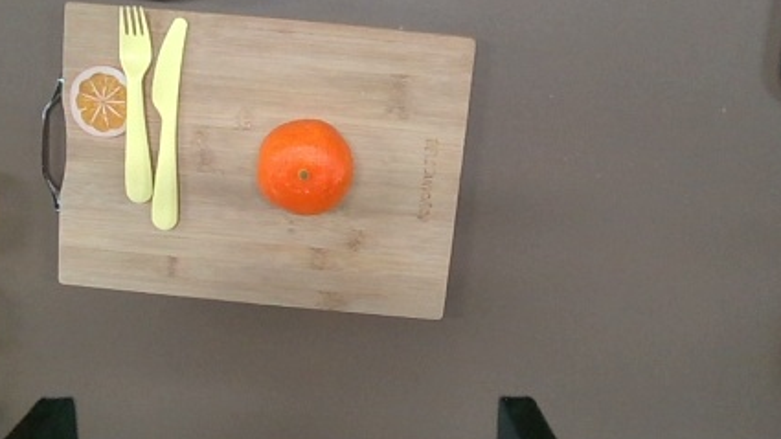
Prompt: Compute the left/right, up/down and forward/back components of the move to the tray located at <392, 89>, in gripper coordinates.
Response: Move the gripper 56 mm to the right, 70 mm up and 415 mm forward.

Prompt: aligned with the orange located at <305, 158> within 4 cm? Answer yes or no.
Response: Yes.

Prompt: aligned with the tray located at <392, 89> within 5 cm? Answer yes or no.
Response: No.

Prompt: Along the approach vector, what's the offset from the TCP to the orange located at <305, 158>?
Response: 362 mm more.

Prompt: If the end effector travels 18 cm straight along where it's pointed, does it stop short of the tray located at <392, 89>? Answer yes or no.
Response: Yes.

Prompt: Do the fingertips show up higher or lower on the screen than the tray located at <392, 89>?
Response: The fingertips are lower in the picture.

